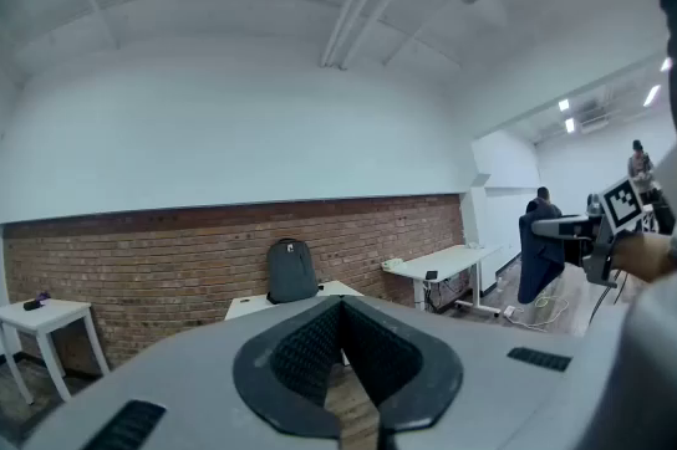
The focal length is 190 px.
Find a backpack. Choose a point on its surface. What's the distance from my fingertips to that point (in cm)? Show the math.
Where the fingertips would meet: pixel (349, 292), depth: about 11.0 cm
Backpack: pixel (291, 274), depth: about 110.0 cm
Ahead = object depth - fingertip depth = 110.0 - 11.0 = 99.0 cm
Right of the fingertips: about -28.5 cm
Down from the fingertips: about 36.3 cm
Distance = sqrt(ahead^2 + right^2 + down^2) = sqrt(99.0^2 + (-28.5)^2 + 36.3^2) = 109.2 cm
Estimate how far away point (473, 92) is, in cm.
192.8
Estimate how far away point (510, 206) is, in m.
2.58
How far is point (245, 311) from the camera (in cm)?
93.8
